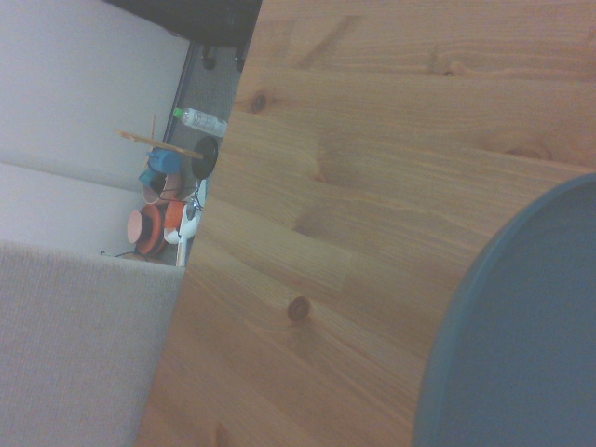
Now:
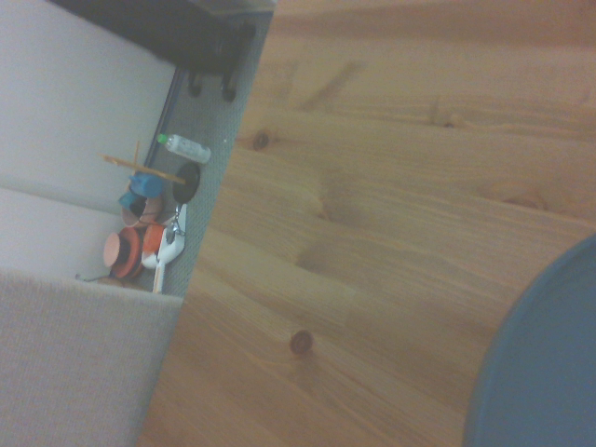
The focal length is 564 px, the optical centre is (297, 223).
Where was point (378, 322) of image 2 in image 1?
[375, 286]
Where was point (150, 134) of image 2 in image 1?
[167, 109]
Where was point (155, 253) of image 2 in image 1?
[176, 229]
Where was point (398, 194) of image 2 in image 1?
[395, 151]
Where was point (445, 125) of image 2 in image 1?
[444, 74]
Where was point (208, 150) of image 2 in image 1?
[224, 123]
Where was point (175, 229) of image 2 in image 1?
[195, 205]
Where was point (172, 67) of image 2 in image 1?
[186, 42]
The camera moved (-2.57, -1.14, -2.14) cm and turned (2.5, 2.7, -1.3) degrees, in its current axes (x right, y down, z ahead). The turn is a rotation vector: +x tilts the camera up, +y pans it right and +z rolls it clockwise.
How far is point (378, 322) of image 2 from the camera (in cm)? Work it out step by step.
Match in image 1: (375, 286)
Lens distortion: small
Without the rotation = (375, 286) rotated by (-2.5, -2.7, 1.3) degrees = (347, 312)
Disparity in x = 347 − 378 = -31 px
Pixels from centre = 347 − 297 = 50 px
Depth = (focal length × move right − pixels from centre × move ahead) ÷ disparity = (564 × (-2.57) − 50 × (-2.14)) ÷ (-31) = (-1449.48 − (-107)) ÷ (-31) = -1342.48 ÷ (-31) = 43.3 cm
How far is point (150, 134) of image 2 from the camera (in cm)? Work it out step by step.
Match in image 1: (167, 109)
Lens distortion: small
Without the rotation = (167, 109) rotated by (-2.5, -2.7, 1.3) degrees = (142, 130)
Disparity in x = 142 − 150 = -8 px, too small to triangulate
Depth ≈ 253.3 cm
